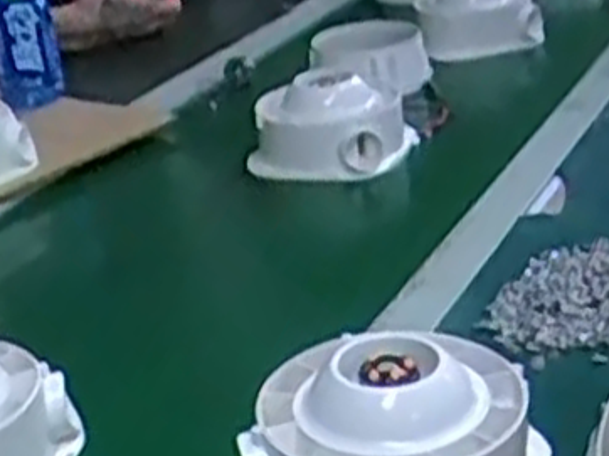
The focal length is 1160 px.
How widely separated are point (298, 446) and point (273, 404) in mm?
45

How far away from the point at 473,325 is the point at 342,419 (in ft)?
0.64

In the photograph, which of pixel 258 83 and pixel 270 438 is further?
pixel 258 83

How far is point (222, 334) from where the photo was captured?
1911 mm

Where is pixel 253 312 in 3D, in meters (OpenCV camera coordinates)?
(-0.081, 0.132, 1.827)

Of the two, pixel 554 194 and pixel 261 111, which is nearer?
pixel 554 194

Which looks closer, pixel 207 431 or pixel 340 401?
pixel 340 401

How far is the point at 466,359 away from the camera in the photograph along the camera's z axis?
0.59m

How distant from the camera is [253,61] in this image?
49.30 inches

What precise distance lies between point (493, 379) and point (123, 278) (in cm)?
130.3

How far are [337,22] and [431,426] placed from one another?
72.4 cm

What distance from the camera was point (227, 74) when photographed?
125.2 cm

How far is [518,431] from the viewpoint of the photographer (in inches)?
21.04

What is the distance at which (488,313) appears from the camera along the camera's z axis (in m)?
0.71

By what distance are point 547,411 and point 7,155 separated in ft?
1.91

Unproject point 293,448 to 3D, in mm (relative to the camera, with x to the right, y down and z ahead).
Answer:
(-5, 101, 529)

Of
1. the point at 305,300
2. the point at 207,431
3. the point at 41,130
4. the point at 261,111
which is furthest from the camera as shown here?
the point at 207,431

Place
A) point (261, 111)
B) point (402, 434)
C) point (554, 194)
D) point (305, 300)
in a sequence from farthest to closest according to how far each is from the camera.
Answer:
point (305, 300), point (261, 111), point (554, 194), point (402, 434)

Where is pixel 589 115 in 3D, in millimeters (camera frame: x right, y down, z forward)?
(247, -97, 1020)

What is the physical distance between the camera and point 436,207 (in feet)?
3.91

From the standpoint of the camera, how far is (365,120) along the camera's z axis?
979 millimetres

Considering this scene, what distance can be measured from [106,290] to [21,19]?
0.74 m

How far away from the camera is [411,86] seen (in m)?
1.14
